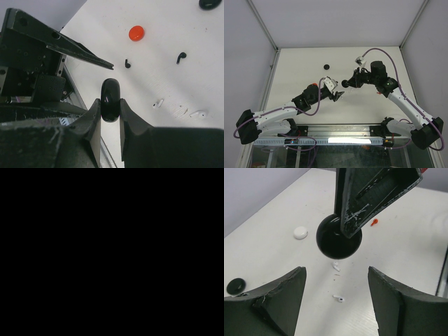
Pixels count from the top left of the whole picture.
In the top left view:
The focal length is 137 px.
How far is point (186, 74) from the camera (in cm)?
34.1
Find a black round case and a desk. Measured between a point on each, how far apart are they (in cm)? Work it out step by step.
Black round case: at (110, 98), depth ≈ 13.1 cm
Desk: at (164, 31), depth ≈ 39.7 cm
Difference in the image plane ≈ 22.9 cm
Depth difference = 39.7 − 13.1 = 26.6 cm
Total distance = √(difference in the image plane² + depth difference²) = √(22.9² + 26.6²) = 35.1 cm
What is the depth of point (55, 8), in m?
0.654
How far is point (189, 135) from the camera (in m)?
0.033
